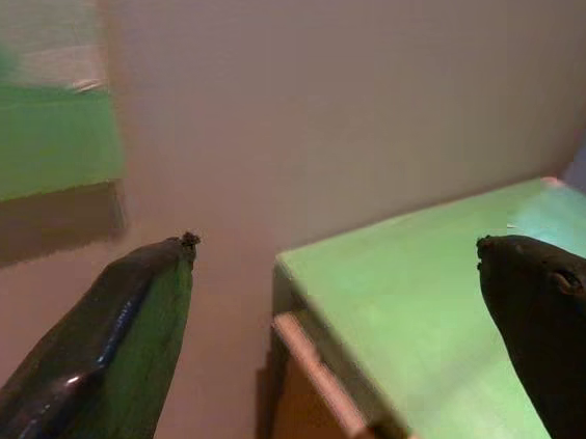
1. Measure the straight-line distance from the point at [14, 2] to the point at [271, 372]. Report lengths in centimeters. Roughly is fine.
42 cm
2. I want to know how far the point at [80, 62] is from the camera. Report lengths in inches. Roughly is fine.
9 in
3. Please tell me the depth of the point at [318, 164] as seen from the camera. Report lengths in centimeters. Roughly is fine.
35 cm
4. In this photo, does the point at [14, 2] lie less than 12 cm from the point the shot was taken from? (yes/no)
no
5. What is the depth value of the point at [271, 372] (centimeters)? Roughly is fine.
50 cm
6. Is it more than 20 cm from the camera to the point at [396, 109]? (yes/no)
yes
